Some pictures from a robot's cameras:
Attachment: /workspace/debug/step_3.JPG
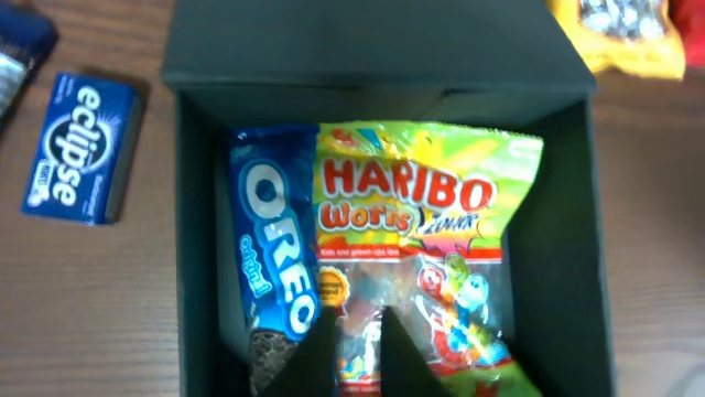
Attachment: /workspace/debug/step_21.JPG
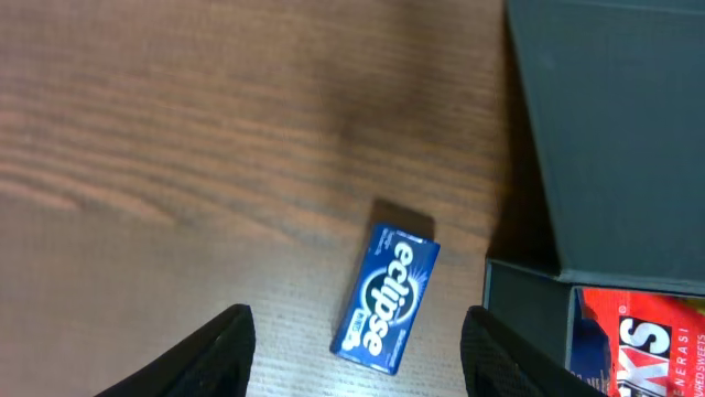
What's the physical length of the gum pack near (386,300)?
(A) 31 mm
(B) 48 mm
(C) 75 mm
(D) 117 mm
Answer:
C
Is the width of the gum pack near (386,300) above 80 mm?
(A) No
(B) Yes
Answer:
A
